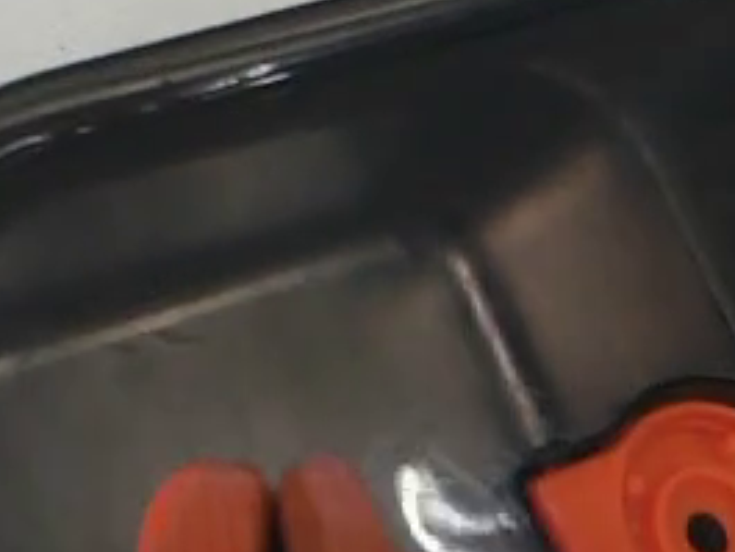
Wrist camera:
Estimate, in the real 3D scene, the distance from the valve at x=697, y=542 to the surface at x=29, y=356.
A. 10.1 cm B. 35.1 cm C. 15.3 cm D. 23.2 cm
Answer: A
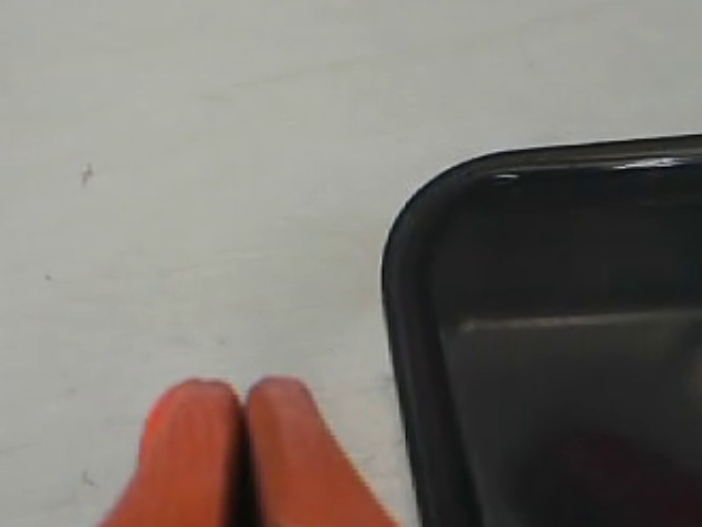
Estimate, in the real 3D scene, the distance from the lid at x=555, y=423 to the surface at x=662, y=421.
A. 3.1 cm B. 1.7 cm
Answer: A
